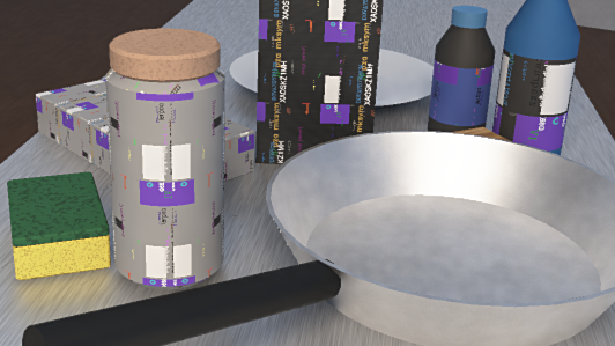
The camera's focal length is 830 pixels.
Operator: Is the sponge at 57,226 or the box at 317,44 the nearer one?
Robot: sponge
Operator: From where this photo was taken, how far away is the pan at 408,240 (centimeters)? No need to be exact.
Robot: 56
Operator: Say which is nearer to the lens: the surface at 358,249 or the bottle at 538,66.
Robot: surface at 358,249
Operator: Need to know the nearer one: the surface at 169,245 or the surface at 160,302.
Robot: surface at 160,302
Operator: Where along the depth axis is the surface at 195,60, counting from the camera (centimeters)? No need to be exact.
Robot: 44
